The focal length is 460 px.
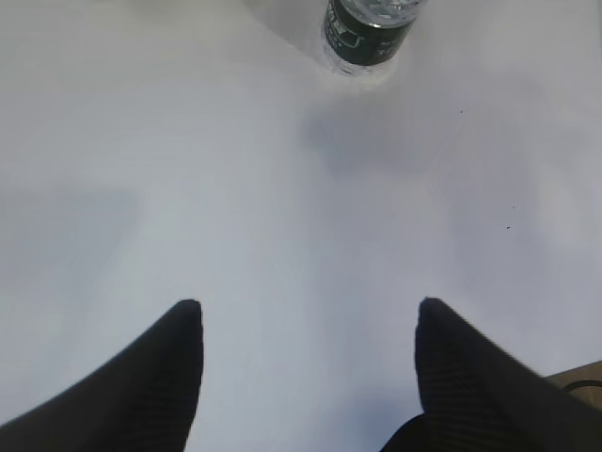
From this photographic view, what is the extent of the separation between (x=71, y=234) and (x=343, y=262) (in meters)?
0.199

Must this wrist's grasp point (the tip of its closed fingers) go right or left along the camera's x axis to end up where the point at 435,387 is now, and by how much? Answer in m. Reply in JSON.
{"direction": "right", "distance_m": 0.028}

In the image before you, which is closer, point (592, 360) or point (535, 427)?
point (535, 427)

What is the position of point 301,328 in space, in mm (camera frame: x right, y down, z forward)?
(0, 87, 343)

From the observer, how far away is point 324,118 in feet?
1.197

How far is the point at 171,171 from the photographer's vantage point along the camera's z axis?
34.8 centimetres

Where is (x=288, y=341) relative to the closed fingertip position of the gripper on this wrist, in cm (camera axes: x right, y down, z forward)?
(-1.2, 6.4, 22.1)

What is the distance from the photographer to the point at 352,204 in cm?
35.9

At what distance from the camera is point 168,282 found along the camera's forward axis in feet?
1.108

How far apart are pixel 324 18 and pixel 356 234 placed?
0.530 feet

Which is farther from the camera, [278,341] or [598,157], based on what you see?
[598,157]

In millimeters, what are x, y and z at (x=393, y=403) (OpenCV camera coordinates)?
(68, 142, 344)

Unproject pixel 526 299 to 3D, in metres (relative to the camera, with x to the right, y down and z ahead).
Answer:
(0.175, 0.069, 0.364)

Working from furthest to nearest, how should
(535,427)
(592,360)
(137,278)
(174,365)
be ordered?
(592,360)
(137,278)
(174,365)
(535,427)

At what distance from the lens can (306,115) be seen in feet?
1.192

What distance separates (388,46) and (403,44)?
0.227 ft

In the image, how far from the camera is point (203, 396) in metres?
0.331

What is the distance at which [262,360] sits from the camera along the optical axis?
0.338 metres

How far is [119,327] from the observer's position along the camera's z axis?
0.331 m

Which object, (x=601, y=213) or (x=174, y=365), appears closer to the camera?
(x=174, y=365)

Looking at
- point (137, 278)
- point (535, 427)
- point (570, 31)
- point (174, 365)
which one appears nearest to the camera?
point (535, 427)

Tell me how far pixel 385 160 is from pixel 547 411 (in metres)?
0.305

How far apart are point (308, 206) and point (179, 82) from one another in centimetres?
13.8

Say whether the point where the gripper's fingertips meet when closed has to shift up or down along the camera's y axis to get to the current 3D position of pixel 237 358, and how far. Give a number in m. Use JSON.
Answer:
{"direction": "down", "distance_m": 0.075}

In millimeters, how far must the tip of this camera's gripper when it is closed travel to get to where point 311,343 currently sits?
232

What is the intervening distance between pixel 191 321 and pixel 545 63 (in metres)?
0.393

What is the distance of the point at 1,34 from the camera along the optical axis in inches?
13.64
